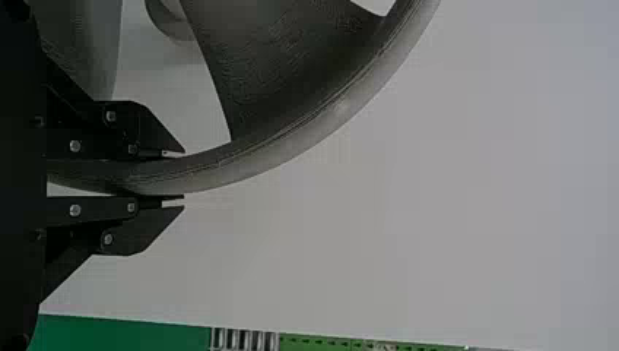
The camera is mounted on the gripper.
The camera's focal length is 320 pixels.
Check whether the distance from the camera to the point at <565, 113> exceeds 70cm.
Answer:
Nope
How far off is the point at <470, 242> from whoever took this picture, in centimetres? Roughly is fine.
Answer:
Depth: 32cm.
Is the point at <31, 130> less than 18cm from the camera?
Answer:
Yep
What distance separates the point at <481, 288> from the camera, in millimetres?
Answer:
I'd estimate 323mm.
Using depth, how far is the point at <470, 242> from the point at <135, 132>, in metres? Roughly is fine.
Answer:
About 0.32m apart.
